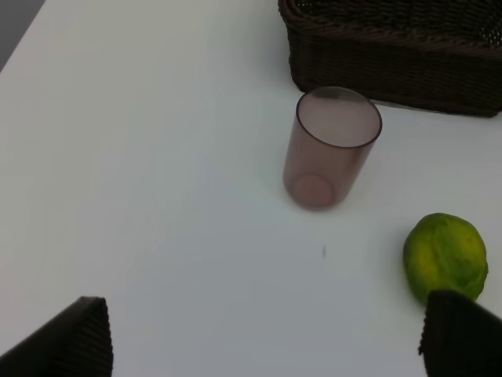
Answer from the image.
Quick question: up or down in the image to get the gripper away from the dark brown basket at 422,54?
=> down
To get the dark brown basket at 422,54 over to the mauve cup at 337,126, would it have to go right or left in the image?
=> left
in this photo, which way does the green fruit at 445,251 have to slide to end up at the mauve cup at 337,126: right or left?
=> left
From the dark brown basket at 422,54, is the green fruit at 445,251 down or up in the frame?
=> down
